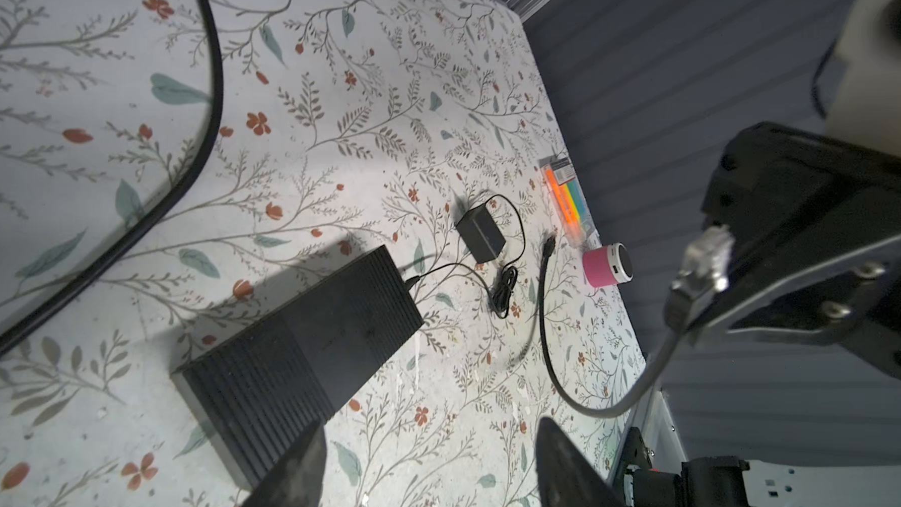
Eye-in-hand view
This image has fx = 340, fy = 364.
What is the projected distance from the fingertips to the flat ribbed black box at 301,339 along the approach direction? The axial distance from the jaws to the flat ribbed black box at 301,339 is 90 millimetres.
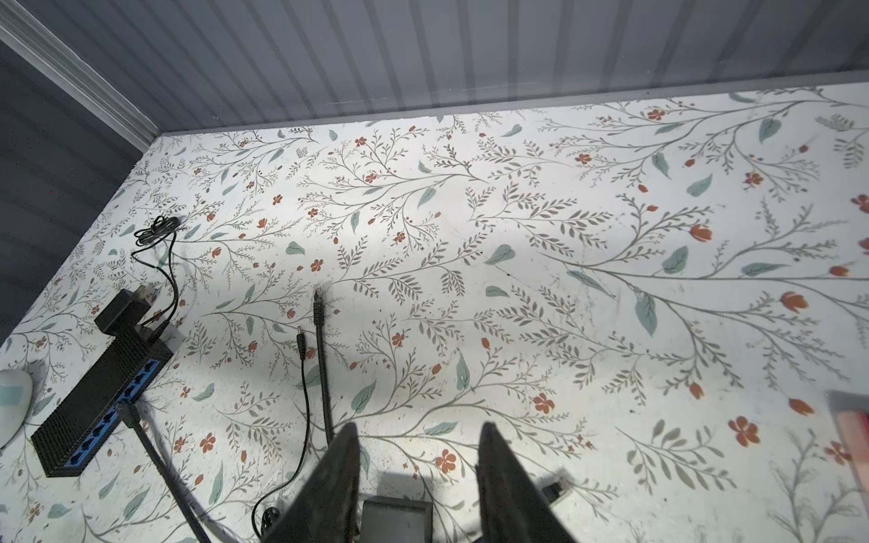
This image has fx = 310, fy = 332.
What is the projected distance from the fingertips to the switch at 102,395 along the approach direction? The axial distance from the jaws to the switch at 102,395 is 182 millimetres.
